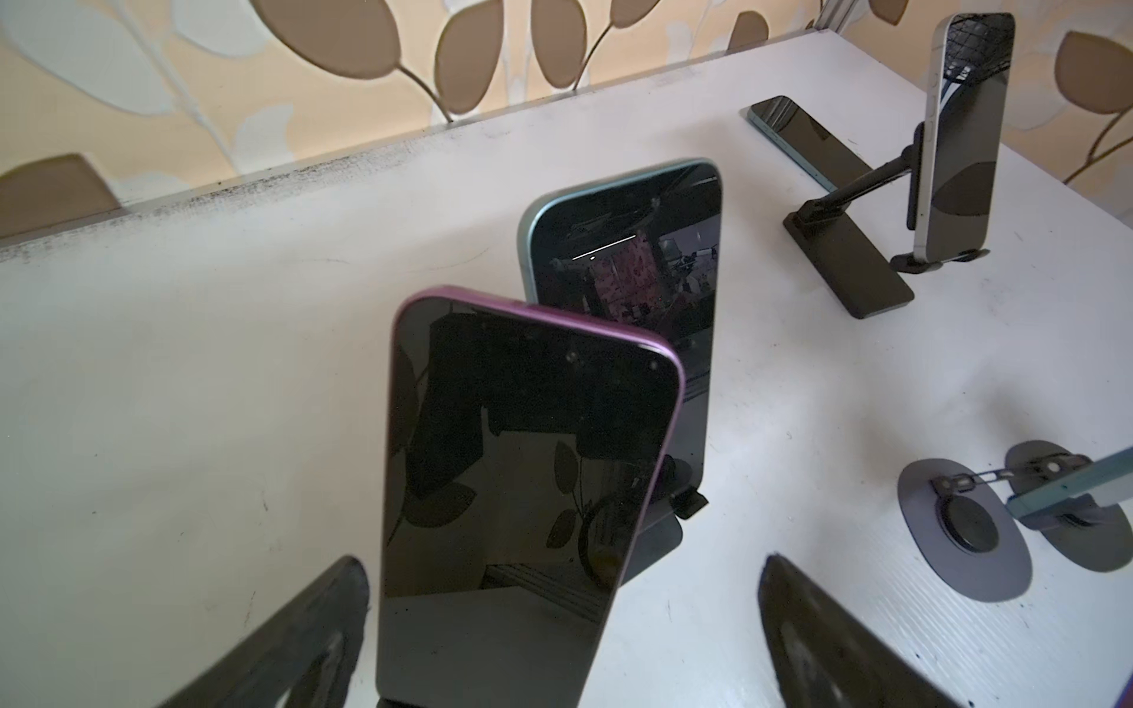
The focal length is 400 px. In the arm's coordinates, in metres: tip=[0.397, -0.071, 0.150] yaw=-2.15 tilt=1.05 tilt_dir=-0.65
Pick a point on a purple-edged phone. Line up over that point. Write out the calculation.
Purple-edged phone: at (520, 466)
Spot straight below the gripper: (557, 582)
Offset right in the picture ≈ -0.012 m
Offset up in the picture ≈ 0.022 m
Picture right, in the arm's axes = (cos(yaw), sin(yaw)) = (cos(-2.15), sin(-2.15)) = (-0.547, -0.837)
Picture up, in the arm's axes = (-sin(yaw), cos(yaw)) = (0.837, -0.547)
Move = offset right * picture right + offset up * picture up = -0.012 * (-0.547, -0.837) + 0.022 * (0.837, -0.547) = (0.025, -0.002) m
New position = tip + move = (0.397, -0.071) + (0.025, -0.002) = (0.422, -0.073) m
Distance to move = sqrt(0.025^2 + (-0.002)^2) = 0.025 m
Lined up to begin with (within 0.02 m)? 0.025 >= 0.02, so no
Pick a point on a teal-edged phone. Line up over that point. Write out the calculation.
Teal-edged phone: at (625, 275)
Spot straight below the gripper: (557, 582)
Offset right in the picture ≈ 0.017 m
Offset up in the picture ≈ 0.074 m
Picture right, in the arm's axes = (cos(yaw), sin(yaw)) = (cos(-2.15), sin(-2.15)) = (-0.547, -0.837)
Picture up, in the arm's axes = (-sin(yaw), cos(yaw)) = (0.837, -0.547)
Move = offset right * picture right + offset up * picture up = 0.017 * (-0.547, -0.837) + 0.074 * (0.837, -0.547) = (0.053, -0.055) m
New position = tip + move = (0.397, -0.071) + (0.053, -0.055) = (0.450, -0.126) m
Distance to move = sqrt(0.053^2 + (-0.055)^2) = 0.076 m
Lined up to begin with (within 0.02 m)? 0.076 >= 0.02, so no
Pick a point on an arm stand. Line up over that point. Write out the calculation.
Arm stand: at (850, 265)
Spot straight below the gripper: (557, 582)
Offset right in the picture ≈ 0.275 m
Offset up in the picture ≈ 0.243 m
Picture right, in the arm's axes = (cos(yaw), sin(yaw)) = (cos(-2.15), sin(-2.15)) = (-0.547, -0.837)
Picture up, in the arm's axes = (-sin(yaw), cos(yaw)) = (0.837, -0.547)
Move = offset right * picture right + offset up * picture up = 0.275 * (-0.547, -0.837) + 0.243 * (0.837, -0.547) = (0.053, -0.363) m
New position = tip + move = (0.397, -0.071) + (0.053, -0.363) = (0.450, -0.434) m
Distance to move = sqrt(0.053^2 + (-0.363)^2) = 0.367 m
Lined up to begin with (within 0.02 m)? 0.367 >= 0.02, so no
